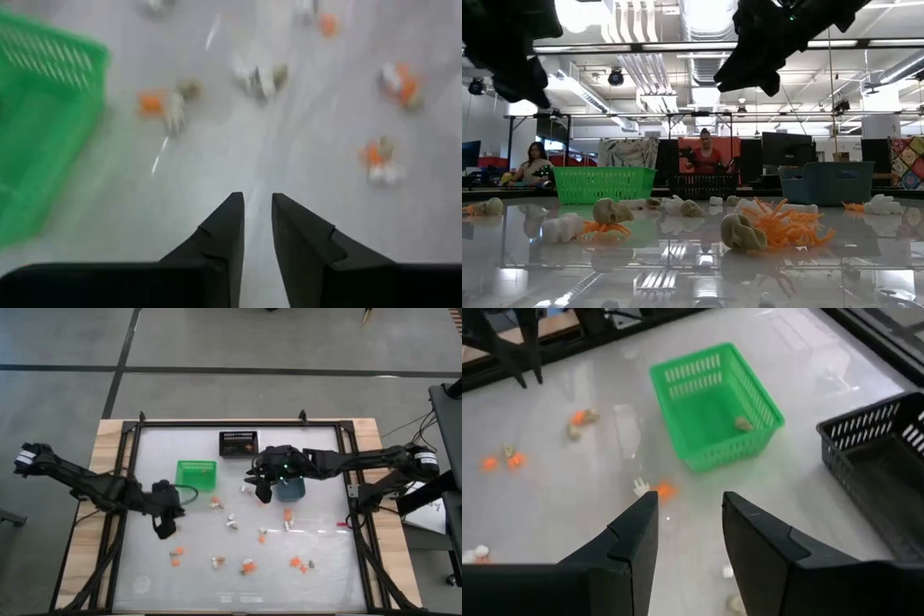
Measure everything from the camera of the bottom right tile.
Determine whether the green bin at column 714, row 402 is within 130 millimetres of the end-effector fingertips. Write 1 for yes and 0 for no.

0

